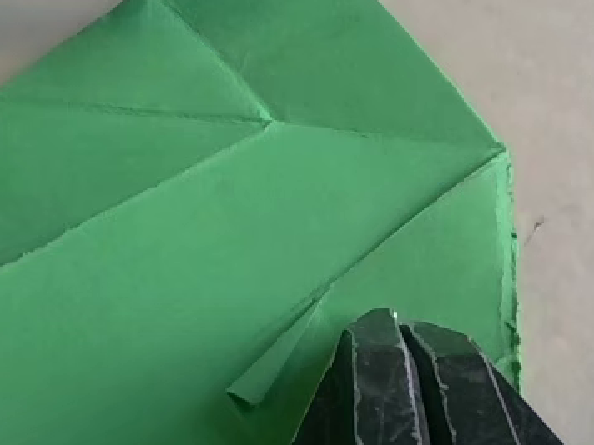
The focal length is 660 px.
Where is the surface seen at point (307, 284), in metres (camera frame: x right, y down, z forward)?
(0.002, 0.011, 0.111)

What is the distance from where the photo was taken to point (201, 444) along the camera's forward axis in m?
0.097

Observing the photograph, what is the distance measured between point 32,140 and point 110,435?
5.9 centimetres

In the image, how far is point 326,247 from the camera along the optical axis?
0.378 ft

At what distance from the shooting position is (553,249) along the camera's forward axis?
116 mm

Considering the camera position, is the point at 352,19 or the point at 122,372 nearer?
the point at 122,372

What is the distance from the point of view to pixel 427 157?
12.3 cm

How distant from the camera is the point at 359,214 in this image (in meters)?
0.118

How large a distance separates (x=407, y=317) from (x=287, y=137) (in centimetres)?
4.3

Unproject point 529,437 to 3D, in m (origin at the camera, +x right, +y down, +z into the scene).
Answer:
(0.024, 0.022, 0.064)

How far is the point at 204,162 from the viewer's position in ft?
0.409

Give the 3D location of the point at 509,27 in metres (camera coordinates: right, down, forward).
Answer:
(0.048, -0.044, 0.145)

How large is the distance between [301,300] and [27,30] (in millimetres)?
88

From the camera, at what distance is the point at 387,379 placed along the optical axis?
0.071 meters

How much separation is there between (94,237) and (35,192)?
15 mm

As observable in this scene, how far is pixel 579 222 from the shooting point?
0.390 ft

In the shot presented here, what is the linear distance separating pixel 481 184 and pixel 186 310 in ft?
0.190

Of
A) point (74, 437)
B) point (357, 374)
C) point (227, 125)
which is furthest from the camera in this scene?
point (227, 125)

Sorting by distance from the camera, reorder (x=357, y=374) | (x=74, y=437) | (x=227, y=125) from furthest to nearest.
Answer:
(x=227, y=125) > (x=74, y=437) > (x=357, y=374)

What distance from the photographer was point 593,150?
0.127 meters

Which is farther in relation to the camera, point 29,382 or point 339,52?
point 339,52

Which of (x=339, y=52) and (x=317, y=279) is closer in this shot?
(x=317, y=279)

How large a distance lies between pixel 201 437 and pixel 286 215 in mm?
41
